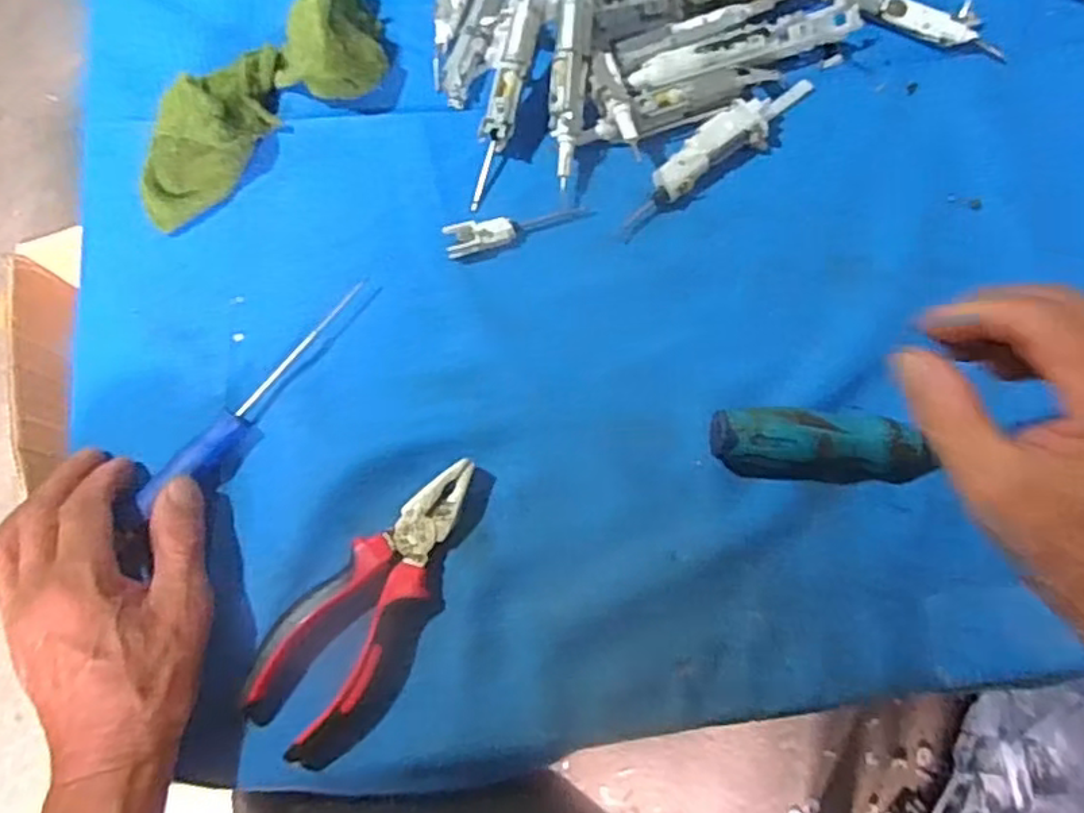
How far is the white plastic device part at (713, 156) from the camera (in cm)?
47.3
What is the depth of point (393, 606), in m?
0.392
